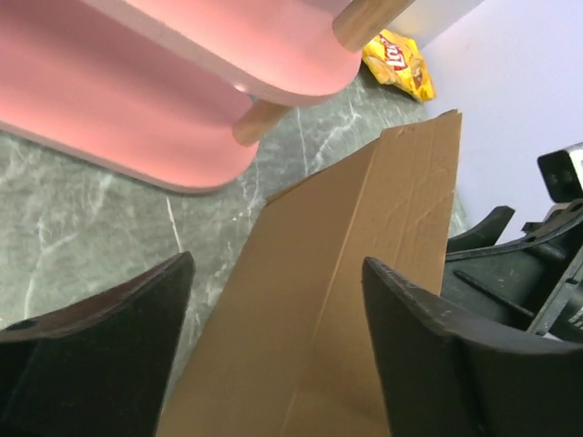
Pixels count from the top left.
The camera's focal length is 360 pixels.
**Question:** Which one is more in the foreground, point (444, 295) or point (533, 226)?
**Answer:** point (444, 295)

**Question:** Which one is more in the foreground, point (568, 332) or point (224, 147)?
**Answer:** point (568, 332)

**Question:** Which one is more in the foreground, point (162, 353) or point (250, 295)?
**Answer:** point (162, 353)

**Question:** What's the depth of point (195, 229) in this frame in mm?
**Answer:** 365 mm

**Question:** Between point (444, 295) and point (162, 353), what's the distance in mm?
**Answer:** 174 mm

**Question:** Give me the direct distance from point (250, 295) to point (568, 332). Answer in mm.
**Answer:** 223 mm

